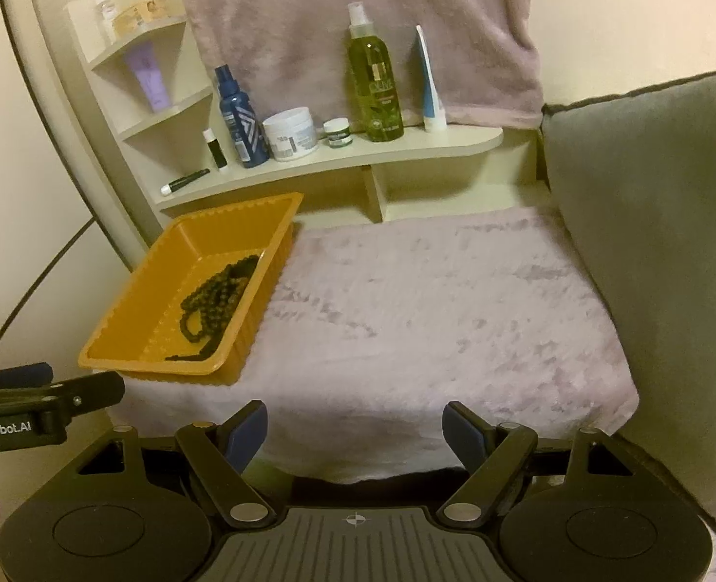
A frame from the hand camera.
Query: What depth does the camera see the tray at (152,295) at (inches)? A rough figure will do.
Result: 16 inches
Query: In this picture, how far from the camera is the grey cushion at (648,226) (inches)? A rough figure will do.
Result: 8 inches
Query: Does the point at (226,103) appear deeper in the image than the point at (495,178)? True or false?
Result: false
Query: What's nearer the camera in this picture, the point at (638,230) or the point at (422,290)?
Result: the point at (638,230)
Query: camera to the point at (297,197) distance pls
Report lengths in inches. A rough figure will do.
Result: 17 inches
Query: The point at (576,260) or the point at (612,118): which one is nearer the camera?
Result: the point at (612,118)
